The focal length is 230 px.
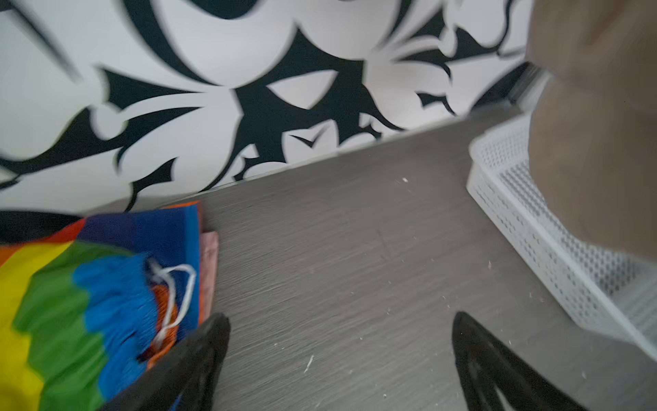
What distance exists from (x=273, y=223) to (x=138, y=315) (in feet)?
0.729

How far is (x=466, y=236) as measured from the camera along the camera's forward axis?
0.438 m

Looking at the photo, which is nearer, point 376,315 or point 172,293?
point 172,293

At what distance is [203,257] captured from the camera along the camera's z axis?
0.399m

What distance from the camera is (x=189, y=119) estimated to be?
0.375 m

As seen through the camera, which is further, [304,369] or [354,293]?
[354,293]

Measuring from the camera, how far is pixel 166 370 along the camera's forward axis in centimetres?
6.5

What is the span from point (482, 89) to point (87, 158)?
2.694 ft

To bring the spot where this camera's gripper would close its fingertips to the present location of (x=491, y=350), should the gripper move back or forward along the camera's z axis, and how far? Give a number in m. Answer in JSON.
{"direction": "back", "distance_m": 0.022}

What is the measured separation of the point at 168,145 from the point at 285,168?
8.48 inches

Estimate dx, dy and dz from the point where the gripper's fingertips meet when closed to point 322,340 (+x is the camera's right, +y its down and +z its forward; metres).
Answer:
(-0.020, 0.155, 0.260)

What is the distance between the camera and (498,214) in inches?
16.59

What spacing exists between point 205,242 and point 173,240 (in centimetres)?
4.8

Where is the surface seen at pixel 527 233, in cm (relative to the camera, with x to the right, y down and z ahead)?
(30.5, 5.4, 36.8)

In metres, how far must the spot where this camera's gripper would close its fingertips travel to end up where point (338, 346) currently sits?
0.303

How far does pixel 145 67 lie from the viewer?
303 millimetres

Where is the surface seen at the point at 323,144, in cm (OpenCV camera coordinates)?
(-2.8, -11.3, 52.8)

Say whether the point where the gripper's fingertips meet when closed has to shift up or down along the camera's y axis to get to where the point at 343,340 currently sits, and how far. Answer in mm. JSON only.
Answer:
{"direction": "down", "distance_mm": 156}

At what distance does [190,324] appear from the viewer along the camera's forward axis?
0.322 meters

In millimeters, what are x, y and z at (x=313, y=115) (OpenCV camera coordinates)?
(-45, -153, 461)

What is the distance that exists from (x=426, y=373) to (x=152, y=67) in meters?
0.552

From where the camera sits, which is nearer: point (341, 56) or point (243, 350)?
point (243, 350)

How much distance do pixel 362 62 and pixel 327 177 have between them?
215mm

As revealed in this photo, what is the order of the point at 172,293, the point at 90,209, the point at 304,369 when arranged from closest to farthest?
the point at 172,293
the point at 304,369
the point at 90,209

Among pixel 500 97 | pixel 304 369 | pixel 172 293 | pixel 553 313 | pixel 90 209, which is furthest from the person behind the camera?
pixel 500 97

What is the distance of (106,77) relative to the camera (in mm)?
296

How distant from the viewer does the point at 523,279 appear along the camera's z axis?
0.402 meters
